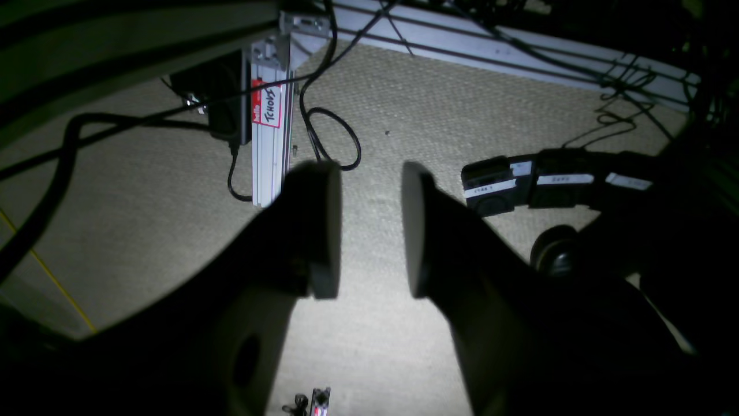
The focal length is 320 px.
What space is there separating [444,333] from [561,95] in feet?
2.438

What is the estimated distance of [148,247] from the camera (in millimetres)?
934

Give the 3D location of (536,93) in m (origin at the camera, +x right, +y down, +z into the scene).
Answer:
(0.305, -0.211, 0.580)

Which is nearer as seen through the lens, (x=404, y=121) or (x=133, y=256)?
(x=404, y=121)

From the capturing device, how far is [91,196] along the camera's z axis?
0.849 metres

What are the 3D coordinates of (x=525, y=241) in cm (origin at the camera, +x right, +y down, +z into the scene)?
(37.5, 8.1, 76.2)

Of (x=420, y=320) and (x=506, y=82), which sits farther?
(x=420, y=320)

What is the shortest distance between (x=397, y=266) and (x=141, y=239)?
0.749m

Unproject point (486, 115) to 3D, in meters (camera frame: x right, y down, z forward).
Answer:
(0.224, -0.178, 0.609)

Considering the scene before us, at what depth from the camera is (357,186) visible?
28.11 inches

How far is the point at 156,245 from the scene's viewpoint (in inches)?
36.57

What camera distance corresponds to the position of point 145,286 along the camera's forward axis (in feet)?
3.386

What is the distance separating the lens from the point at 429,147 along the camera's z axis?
2.142 feet

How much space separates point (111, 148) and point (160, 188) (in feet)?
0.456

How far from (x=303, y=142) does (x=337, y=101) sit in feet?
0.368

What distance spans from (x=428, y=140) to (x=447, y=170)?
0.274 feet

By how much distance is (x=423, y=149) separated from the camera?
655mm

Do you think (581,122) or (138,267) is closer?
(581,122)

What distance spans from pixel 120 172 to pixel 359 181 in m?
0.620

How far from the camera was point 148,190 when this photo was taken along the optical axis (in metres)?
0.825

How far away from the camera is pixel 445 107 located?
60.5 centimetres
